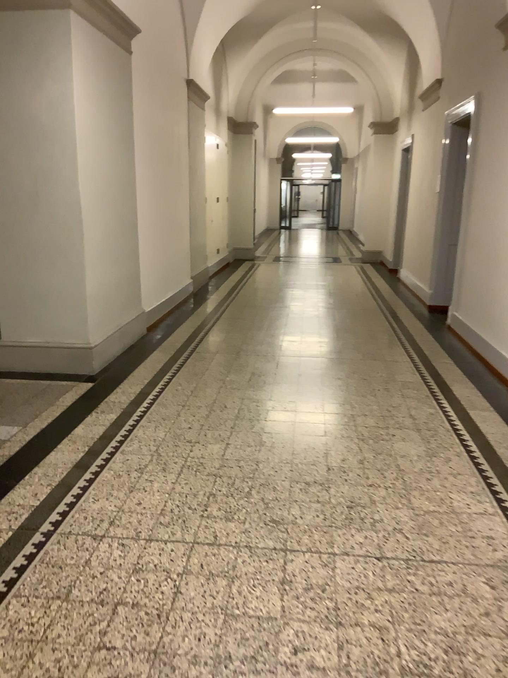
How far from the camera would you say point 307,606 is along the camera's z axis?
2082 millimetres

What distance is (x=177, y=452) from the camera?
130 inches

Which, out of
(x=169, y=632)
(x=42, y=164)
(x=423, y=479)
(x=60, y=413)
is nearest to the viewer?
(x=169, y=632)

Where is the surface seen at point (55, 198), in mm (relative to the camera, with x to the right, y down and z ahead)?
(-1539, -1035, 4414)

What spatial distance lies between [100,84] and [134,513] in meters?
3.62

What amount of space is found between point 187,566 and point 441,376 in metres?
3.06

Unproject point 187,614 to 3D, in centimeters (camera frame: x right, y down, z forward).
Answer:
(-23, 102, 204)

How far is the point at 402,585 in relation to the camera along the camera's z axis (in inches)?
86.7

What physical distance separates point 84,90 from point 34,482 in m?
3.11

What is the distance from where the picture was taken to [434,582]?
2.22m

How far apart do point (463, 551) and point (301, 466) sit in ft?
3.25

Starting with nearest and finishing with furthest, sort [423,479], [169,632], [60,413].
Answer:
[169,632], [423,479], [60,413]

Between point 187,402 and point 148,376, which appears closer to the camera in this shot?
point 187,402

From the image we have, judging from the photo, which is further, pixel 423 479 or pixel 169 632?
pixel 423 479

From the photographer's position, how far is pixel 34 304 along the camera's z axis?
4.63 metres

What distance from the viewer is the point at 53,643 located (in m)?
1.90

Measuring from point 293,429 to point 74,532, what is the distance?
160cm

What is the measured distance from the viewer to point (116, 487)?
2.90 m

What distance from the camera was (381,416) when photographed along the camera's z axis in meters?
3.92

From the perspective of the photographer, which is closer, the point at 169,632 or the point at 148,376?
the point at 169,632

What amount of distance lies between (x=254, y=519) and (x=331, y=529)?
36cm

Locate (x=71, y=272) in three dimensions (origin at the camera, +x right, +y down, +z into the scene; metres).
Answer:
(-1.45, -0.47, 4.54)

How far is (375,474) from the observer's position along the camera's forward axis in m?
3.09
